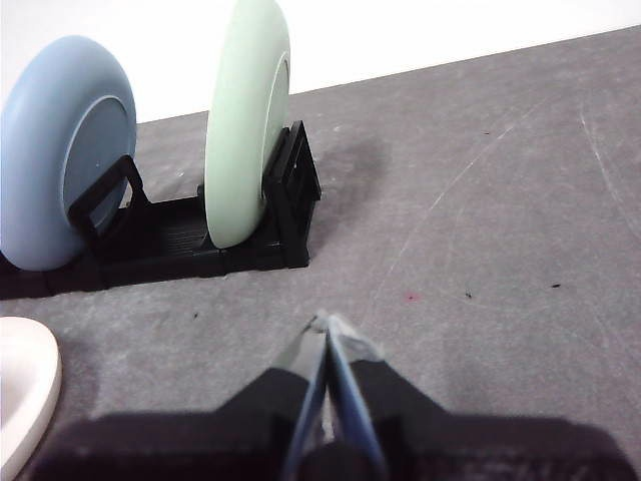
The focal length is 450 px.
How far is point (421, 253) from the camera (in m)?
0.34
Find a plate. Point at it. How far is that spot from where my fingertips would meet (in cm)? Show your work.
Where the fingertips would meet: pixel (328, 326), depth ≈ 13.4 cm
Plate: pixel (70, 109), depth ≈ 32.0 cm
Forward = object depth − fingertip depth = 32.0 − 13.4 = 18.6 cm
Right of the fingertips ≈ -18.1 cm
Down from the fingertips ≈ -11.7 cm
Straight-line distance = √(forward² + right² + down²) = √(18.6² + (-18.1)² + (-11.7)²) = 28.5 cm
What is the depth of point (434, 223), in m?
0.37
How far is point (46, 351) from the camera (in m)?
0.31
